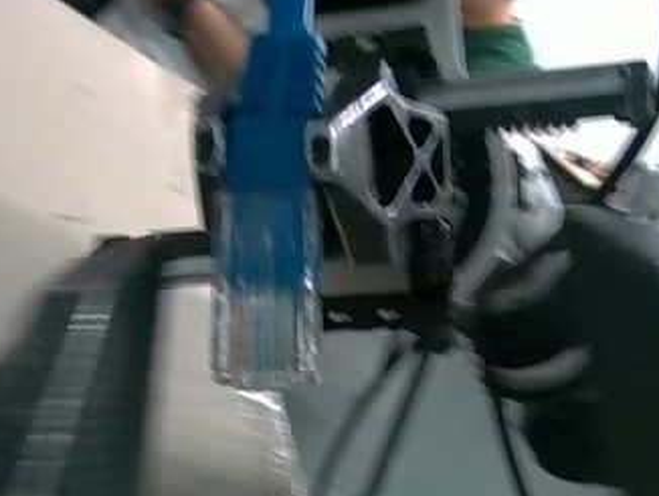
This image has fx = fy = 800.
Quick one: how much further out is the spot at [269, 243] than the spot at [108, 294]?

Approximately 2.4 centimetres.

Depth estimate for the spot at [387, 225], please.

The depth is 14.3 centimetres.

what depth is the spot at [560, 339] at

Approximately 31.4 centimetres.

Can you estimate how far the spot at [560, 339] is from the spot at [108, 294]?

Just about 26.1 centimetres.

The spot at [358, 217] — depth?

Maybe 12.9 centimetres.

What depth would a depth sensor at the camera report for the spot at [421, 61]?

I'd estimate 19.0 centimetres.

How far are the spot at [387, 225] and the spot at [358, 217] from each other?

It's about 1.5 centimetres.

